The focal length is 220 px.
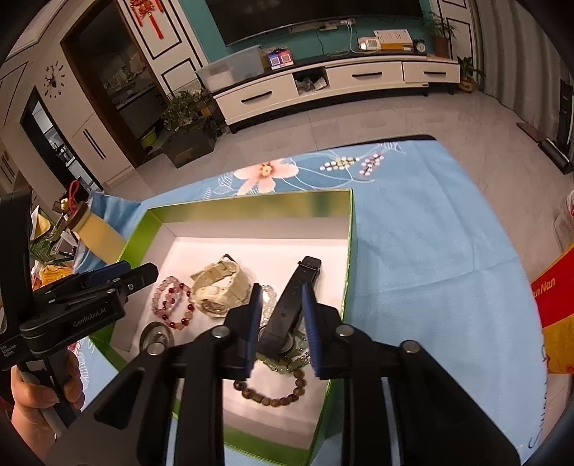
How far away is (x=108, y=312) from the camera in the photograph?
0.10 metres

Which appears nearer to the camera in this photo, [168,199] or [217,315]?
[217,315]

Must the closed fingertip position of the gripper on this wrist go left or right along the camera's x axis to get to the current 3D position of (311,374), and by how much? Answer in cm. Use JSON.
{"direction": "right", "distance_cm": 2.3}

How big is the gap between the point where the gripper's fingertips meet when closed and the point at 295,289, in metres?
0.06

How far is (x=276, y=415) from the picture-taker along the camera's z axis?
0.467ft

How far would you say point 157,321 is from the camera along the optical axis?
24.0cm

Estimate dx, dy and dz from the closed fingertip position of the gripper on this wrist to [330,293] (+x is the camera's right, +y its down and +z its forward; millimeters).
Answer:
(43, 20, 73)

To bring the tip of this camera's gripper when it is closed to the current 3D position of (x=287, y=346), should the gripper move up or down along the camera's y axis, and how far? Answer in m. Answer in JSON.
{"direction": "down", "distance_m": 0.056}

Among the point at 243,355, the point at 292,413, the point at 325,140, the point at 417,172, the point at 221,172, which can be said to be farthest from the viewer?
the point at 221,172

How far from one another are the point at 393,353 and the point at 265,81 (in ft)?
5.44

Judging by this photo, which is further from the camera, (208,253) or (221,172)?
(221,172)

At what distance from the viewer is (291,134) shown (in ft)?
4.44

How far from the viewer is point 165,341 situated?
21.6 cm

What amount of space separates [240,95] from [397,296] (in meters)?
1.64

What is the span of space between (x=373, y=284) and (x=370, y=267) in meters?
0.02

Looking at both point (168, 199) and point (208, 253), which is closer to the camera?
point (208, 253)

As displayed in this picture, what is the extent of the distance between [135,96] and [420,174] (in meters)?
3.55

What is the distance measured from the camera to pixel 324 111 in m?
1.45

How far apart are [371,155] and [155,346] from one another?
0.35m

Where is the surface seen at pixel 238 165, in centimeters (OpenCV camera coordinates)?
(-28.1, -41.9, 131.1)

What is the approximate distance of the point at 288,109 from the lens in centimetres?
151.6

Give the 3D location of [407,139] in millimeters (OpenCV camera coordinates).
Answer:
(211, -159, 309)

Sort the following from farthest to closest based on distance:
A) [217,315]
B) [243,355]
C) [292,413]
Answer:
[217,315]
[292,413]
[243,355]

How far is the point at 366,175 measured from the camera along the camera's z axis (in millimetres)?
287

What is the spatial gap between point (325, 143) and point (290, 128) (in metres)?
0.37

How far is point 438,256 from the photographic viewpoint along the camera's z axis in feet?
0.61

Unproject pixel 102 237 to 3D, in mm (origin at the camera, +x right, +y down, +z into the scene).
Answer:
(-351, 8, 321)
